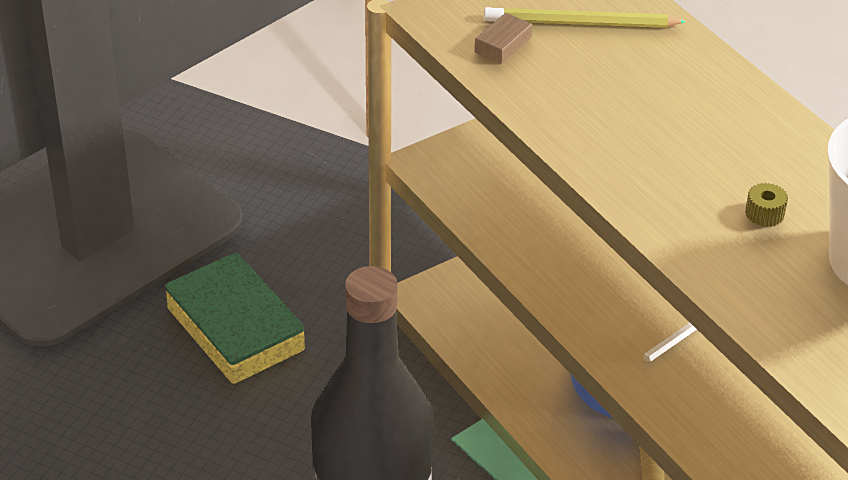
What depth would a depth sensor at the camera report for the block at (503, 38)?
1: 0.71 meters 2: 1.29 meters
2
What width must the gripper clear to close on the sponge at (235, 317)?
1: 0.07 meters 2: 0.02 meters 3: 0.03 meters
1
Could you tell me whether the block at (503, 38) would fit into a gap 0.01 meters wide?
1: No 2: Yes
1
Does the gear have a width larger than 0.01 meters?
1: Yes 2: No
1
